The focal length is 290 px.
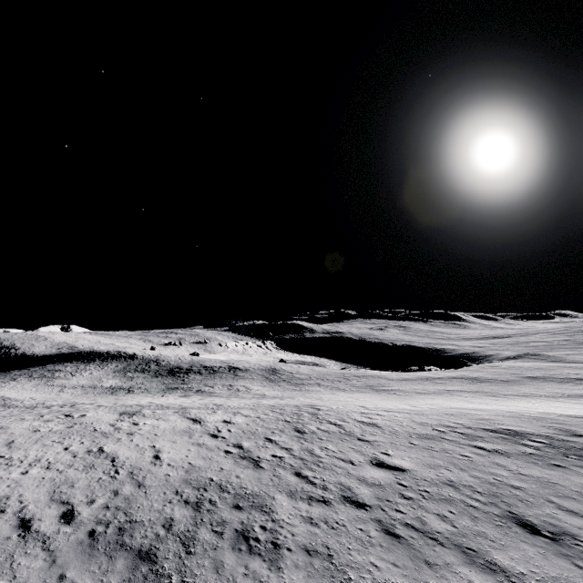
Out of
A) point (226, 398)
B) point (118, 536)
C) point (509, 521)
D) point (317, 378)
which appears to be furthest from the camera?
point (317, 378)

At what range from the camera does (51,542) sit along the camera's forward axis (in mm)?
7742

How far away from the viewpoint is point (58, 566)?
7.03 metres

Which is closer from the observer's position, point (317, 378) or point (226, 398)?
point (226, 398)

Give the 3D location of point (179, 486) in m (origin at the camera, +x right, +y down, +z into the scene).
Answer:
(-3.95, 6.91, 10.31)

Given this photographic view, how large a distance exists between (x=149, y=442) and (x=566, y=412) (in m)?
30.4

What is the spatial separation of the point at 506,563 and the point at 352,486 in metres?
4.55

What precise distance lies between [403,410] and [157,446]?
18077 millimetres

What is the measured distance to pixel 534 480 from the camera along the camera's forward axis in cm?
1091

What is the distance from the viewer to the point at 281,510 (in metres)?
9.12

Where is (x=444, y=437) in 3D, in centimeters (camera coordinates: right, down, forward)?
(809, 775, 1546)

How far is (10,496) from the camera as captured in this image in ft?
31.4

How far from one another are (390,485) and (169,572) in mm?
7415

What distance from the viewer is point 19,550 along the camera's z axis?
24.5 feet

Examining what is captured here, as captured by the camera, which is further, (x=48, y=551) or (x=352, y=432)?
(x=352, y=432)

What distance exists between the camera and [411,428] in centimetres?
1705

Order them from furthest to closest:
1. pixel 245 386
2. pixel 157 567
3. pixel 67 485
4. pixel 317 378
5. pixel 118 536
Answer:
pixel 317 378 → pixel 245 386 → pixel 67 485 → pixel 118 536 → pixel 157 567

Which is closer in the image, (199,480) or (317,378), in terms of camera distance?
(199,480)

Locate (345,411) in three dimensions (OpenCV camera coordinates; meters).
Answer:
(4.14, 9.15, 22.27)

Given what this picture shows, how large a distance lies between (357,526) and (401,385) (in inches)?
1678

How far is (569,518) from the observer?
8805 mm

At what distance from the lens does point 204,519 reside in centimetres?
870

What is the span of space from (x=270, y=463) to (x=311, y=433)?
14.0 feet
